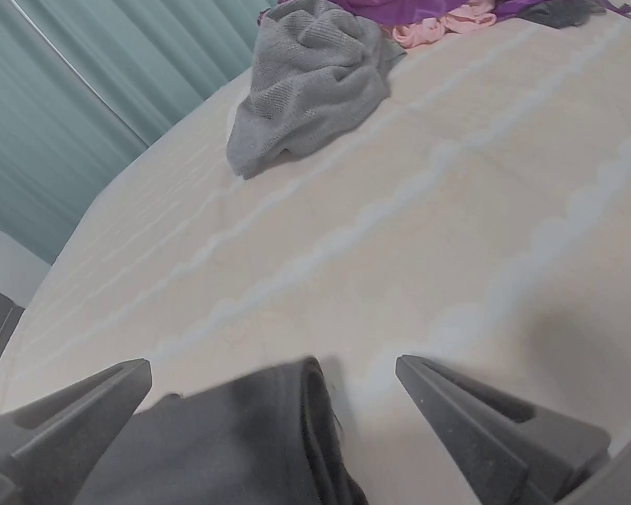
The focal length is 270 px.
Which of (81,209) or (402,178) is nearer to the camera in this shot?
(402,178)

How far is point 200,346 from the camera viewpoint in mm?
156

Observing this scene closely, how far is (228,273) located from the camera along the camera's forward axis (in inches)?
7.31

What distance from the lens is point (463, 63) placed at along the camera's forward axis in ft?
0.665

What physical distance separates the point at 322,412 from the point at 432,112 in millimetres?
205

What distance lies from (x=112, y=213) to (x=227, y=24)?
3.665 ft

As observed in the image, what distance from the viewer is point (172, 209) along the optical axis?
323 mm

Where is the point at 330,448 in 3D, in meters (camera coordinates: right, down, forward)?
(0.008, 0.075, 0.092)

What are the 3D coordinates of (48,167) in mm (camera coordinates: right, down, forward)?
(-1720, -534, 1160)

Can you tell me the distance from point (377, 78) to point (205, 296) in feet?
0.773

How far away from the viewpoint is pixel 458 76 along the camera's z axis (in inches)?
7.68

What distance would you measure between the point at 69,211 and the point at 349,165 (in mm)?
2171

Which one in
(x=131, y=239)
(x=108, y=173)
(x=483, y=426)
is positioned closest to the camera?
(x=483, y=426)

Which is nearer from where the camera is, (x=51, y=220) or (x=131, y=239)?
(x=131, y=239)

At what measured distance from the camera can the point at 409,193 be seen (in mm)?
151

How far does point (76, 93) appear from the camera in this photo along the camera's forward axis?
0.950 meters

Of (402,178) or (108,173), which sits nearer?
(402,178)

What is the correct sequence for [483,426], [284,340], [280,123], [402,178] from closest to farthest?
[483,426]
[284,340]
[402,178]
[280,123]

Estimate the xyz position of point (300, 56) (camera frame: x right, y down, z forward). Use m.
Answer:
(-0.008, -0.170, 0.199)

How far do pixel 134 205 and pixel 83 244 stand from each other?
0.267 m

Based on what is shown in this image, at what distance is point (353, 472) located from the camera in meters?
0.086

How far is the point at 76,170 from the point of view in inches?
49.10

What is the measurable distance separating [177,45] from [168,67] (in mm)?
125
